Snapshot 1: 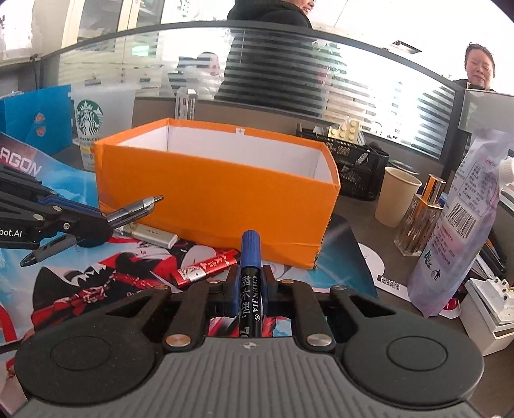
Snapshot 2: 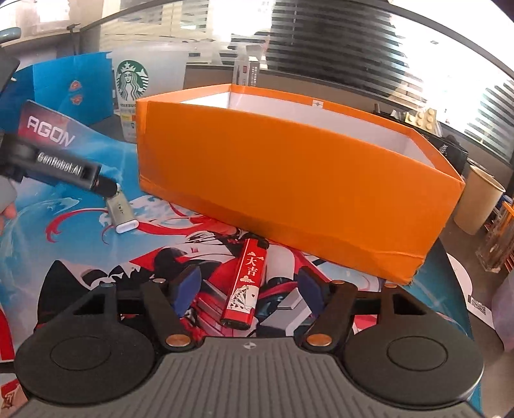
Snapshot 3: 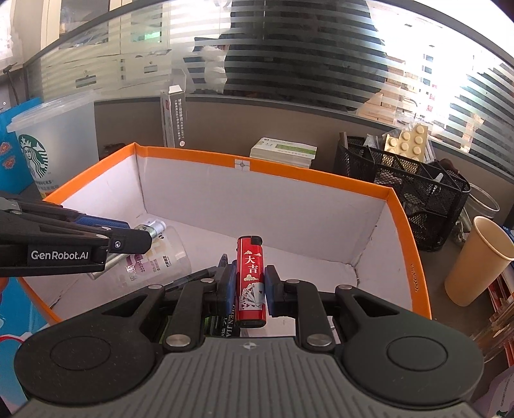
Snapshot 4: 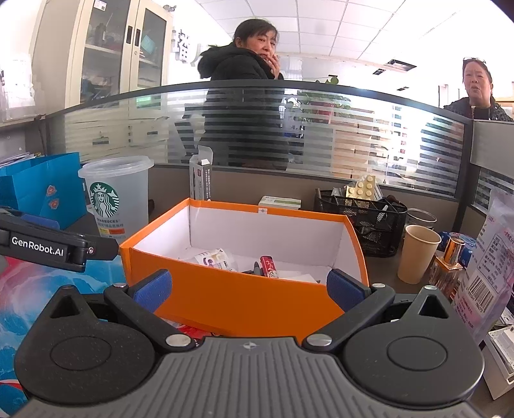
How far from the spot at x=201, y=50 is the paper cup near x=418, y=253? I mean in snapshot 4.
Roughly 309.9 centimetres

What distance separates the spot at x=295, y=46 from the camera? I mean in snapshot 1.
Roughly 45.1 centimetres

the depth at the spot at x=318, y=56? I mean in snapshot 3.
Roughly 29.1 centimetres

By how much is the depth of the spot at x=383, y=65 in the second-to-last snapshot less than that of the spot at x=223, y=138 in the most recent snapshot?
30.7 centimetres

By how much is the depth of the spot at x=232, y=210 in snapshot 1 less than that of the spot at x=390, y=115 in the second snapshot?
12.6 centimetres

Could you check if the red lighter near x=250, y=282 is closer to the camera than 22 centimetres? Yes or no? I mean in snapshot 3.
Yes

